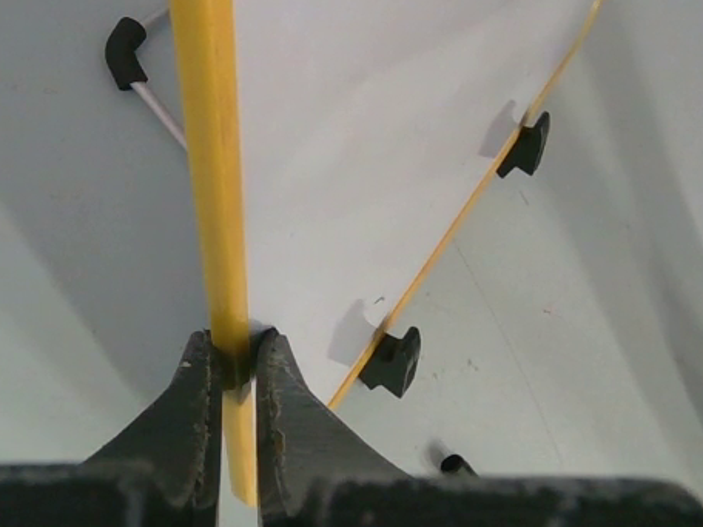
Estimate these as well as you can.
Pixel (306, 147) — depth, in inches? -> 4.6 in
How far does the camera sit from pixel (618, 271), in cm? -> 43.3 cm
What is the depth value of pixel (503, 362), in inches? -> 13.5 in
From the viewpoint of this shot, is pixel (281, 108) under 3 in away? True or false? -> False
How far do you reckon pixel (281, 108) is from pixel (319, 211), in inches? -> 1.6 in
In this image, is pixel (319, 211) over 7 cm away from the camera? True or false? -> True
